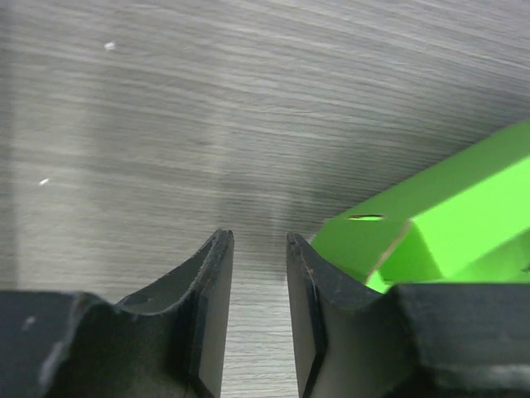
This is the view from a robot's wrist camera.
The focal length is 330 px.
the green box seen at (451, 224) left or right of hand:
right
